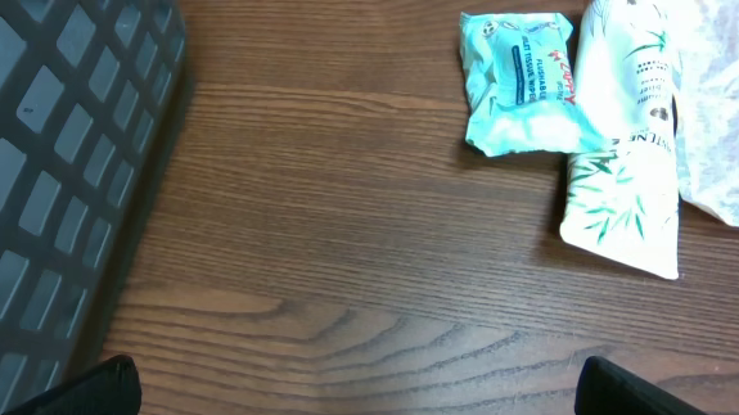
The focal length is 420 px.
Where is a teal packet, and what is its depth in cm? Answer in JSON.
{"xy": [527, 117], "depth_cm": 24.9}
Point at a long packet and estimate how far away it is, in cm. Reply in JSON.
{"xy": [620, 224], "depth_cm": 22.5}
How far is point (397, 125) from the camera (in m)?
0.29
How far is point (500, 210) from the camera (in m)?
0.26
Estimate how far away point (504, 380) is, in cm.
22.1
